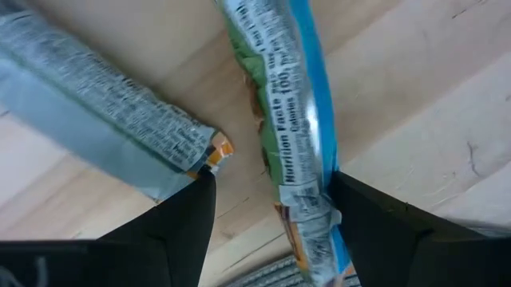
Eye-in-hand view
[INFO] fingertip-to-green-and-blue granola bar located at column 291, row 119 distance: 3.7 centimetres
